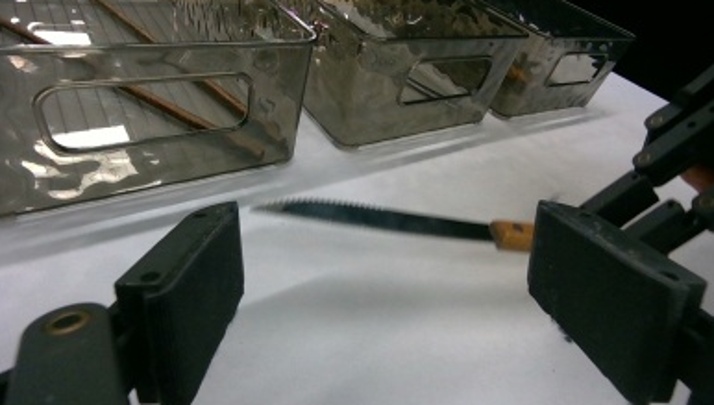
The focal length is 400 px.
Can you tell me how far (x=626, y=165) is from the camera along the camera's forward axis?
0.350 m

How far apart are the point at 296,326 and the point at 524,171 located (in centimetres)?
21.7

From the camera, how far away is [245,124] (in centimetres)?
20.4

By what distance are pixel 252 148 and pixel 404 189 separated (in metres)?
0.094

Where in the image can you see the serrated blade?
(380,219)

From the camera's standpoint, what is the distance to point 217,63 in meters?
0.172

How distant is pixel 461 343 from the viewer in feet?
0.587

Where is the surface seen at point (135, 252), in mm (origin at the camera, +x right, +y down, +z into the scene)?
(-96, 22, 173)

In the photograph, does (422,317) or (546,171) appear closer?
(422,317)

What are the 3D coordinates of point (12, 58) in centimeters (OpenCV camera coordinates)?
(-11.5, -4.8, 13.2)

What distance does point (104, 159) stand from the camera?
0.571ft

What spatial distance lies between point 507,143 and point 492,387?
0.215m

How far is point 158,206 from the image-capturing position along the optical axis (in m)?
0.195

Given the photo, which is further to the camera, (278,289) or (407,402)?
(278,289)

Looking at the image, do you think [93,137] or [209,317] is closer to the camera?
[209,317]

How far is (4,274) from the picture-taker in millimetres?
153

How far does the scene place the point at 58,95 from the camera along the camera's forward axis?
23.4 cm

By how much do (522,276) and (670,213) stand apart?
0.243ft
